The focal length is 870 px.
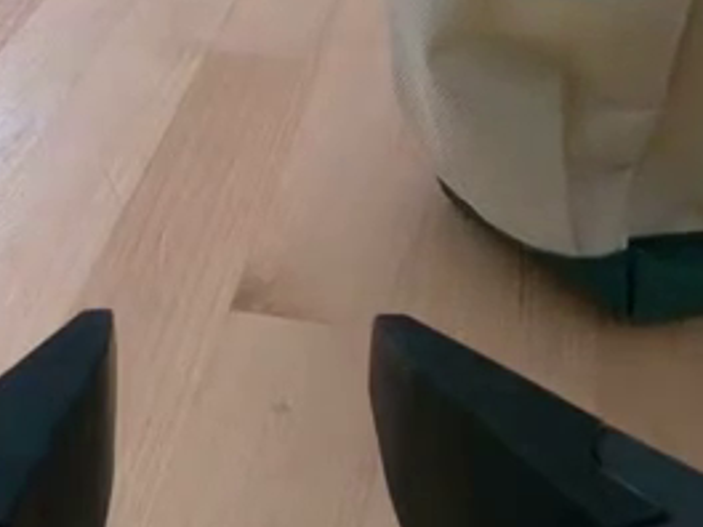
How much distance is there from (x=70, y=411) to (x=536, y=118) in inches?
5.52

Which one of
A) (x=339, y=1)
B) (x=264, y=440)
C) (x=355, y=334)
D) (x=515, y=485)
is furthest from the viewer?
(x=339, y=1)

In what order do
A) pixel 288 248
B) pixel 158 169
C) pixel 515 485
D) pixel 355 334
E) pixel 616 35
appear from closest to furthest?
pixel 515 485 → pixel 616 35 → pixel 355 334 → pixel 288 248 → pixel 158 169

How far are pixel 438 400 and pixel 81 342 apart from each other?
0.124ft

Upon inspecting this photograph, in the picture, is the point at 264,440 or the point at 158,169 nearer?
the point at 264,440

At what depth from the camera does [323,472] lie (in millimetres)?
209

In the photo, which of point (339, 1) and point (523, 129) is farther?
point (339, 1)

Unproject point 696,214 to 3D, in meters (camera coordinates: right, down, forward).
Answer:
(0.078, -0.012, 0.220)

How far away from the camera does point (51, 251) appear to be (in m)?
0.262

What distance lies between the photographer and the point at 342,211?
271 mm

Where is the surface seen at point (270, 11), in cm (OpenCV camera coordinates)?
(-3.4, -10.5, 35.8)

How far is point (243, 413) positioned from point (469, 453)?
0.143 metres

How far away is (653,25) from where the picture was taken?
171 millimetres

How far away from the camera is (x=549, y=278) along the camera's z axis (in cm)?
25.0

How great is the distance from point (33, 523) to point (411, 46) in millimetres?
160

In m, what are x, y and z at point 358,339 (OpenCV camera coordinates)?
(0.001, 0.020, 0.237)

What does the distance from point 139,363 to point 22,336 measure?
3.8 cm

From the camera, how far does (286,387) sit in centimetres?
22.6

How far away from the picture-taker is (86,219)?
0.272m

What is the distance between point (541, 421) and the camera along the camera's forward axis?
81mm

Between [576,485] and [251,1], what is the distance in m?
0.326

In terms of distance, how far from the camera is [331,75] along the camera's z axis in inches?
12.69

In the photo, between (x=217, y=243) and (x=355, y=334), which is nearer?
(x=355, y=334)
